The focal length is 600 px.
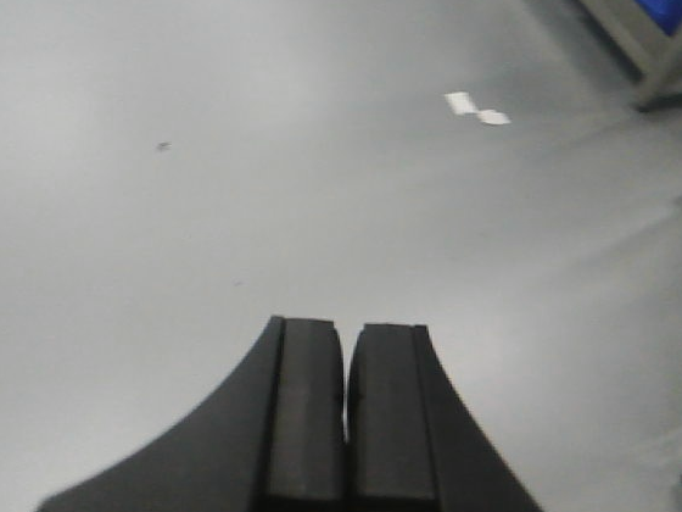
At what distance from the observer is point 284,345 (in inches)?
4.42

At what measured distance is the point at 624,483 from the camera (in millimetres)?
1133

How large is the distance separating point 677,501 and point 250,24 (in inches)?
55.98

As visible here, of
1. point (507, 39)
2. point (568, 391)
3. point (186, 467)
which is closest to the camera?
point (186, 467)

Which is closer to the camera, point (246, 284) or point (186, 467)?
point (186, 467)

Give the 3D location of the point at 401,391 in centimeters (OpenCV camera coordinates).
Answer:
(1.0, 2.2, 10.1)

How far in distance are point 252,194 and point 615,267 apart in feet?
2.713

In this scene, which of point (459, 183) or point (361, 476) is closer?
point (361, 476)

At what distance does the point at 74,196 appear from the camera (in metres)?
1.239

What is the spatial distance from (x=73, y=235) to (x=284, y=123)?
0.520 m

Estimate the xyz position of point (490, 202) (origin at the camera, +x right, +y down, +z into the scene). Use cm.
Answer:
(34.2, -12.2, 138.0)

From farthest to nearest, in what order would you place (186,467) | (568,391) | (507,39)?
(507,39) → (568,391) → (186,467)

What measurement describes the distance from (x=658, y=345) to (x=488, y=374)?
0.368 m

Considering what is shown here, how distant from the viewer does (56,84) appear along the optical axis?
136.5 cm

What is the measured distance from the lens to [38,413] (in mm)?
1051

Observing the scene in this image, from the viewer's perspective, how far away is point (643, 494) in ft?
3.729

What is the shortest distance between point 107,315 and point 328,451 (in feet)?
3.755

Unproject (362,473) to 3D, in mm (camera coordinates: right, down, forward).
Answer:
(3, 30, 85)

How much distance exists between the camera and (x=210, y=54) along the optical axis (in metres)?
1.461

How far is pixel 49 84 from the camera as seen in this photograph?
4.466 ft

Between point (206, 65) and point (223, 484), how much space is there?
1488 millimetres

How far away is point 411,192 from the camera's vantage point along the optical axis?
136.4cm

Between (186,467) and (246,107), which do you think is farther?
(246,107)
